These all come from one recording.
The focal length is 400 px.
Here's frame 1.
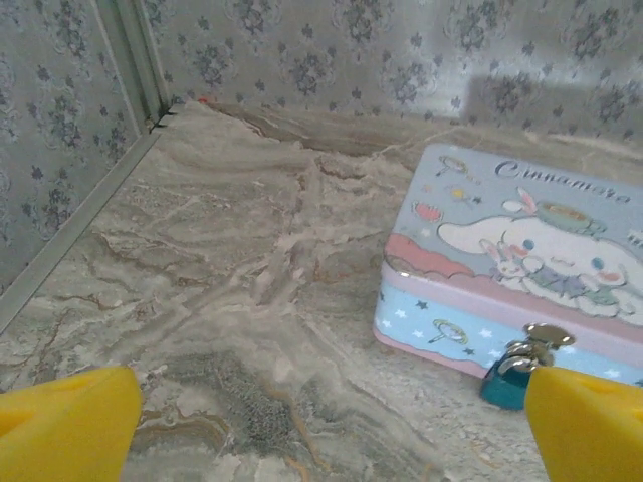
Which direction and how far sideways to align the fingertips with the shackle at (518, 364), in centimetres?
Right: 9.8 centimeters
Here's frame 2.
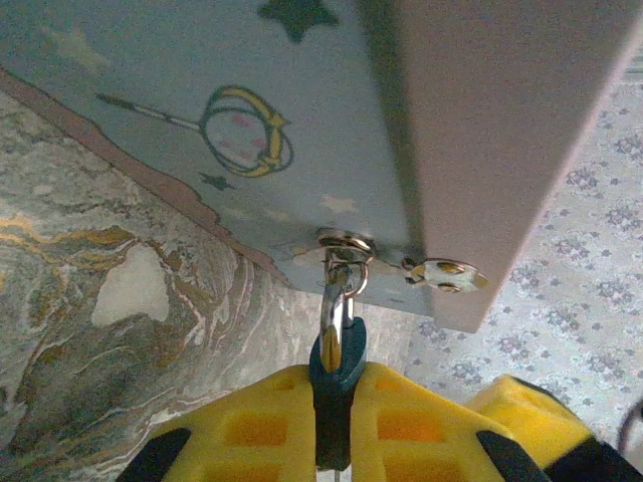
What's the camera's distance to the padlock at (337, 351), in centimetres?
8.2 centimeters
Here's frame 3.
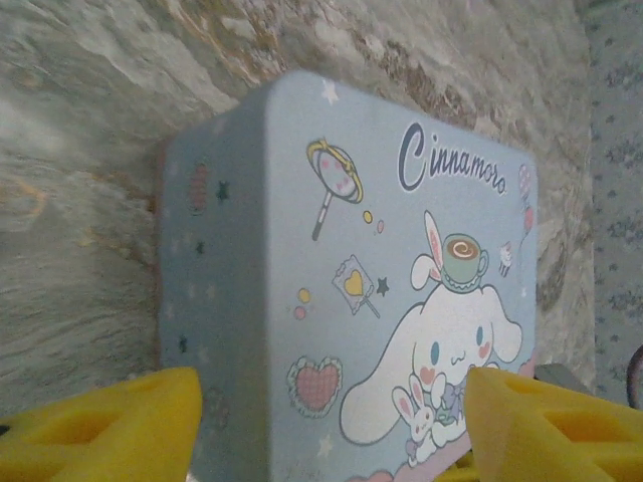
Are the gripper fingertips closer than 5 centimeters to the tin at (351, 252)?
Yes
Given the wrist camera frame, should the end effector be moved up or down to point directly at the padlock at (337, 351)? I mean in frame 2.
Up
